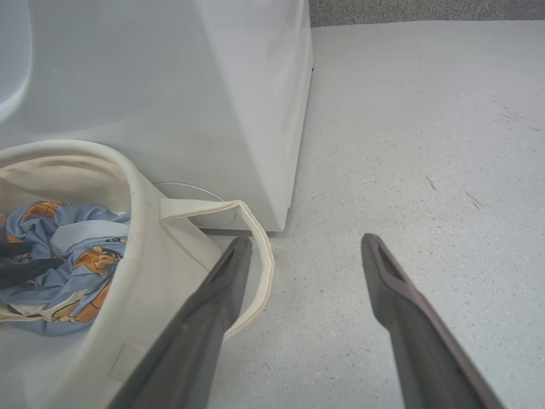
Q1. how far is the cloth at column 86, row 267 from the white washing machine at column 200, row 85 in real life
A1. 19.4 centimeters

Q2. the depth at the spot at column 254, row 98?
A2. 25.9 centimeters

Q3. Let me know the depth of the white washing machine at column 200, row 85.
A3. 21.1 centimeters

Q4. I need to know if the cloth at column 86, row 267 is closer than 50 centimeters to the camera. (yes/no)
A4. Yes

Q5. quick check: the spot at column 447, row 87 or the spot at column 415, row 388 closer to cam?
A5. The spot at column 415, row 388

